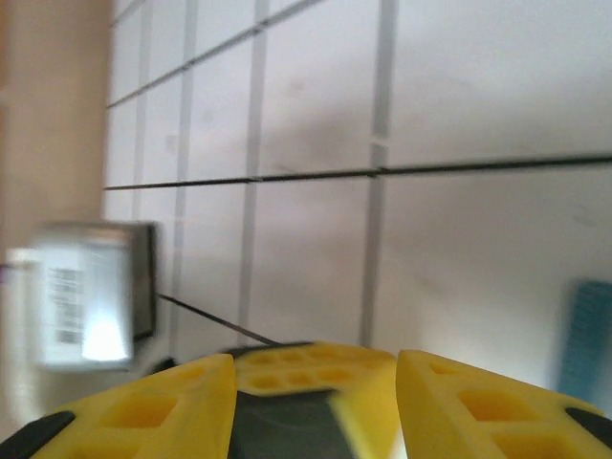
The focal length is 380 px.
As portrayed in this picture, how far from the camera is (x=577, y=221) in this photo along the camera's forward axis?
12.1 centimetres

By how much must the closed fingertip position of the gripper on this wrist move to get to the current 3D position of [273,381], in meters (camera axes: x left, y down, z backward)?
(0.013, 0.016, -0.036)

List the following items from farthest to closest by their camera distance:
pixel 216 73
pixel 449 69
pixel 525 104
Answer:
pixel 216 73, pixel 449 69, pixel 525 104

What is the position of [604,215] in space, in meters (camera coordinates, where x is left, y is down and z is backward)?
(-0.093, -0.006, -0.116)

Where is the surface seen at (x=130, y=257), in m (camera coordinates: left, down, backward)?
(0.053, 0.007, -0.115)

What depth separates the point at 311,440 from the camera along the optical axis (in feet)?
0.36

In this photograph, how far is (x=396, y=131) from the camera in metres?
0.17

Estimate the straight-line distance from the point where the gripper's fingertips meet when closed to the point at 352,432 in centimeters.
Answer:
3.5

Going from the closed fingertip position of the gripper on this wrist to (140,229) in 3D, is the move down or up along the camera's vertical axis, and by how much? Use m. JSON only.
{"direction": "up", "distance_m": 0.036}

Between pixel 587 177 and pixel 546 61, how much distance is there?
1.67 inches

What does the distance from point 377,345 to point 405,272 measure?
0.125ft

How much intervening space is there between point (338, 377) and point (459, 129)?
0.10m

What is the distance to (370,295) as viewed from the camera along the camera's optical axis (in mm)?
179

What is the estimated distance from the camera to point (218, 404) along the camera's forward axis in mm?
80

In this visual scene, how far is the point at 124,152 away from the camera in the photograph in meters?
0.42

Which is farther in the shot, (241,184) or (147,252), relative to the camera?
(241,184)

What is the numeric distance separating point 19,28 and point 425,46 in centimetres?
53.7

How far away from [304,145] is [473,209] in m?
0.10

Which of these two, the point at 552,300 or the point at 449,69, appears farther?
the point at 449,69

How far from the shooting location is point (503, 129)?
0.451 ft

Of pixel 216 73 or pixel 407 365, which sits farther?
pixel 216 73

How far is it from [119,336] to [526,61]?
16.1 cm

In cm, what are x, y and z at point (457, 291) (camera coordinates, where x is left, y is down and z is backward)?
(-6.0, 2.3, -14.9)

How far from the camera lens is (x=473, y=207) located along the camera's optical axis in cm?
14.5

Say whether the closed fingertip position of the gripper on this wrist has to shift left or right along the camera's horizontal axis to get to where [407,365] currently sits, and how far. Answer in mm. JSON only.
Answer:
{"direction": "right", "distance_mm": 21}

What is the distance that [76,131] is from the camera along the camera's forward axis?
506 millimetres

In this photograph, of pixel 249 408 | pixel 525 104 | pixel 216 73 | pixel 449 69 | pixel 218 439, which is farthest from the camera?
pixel 216 73
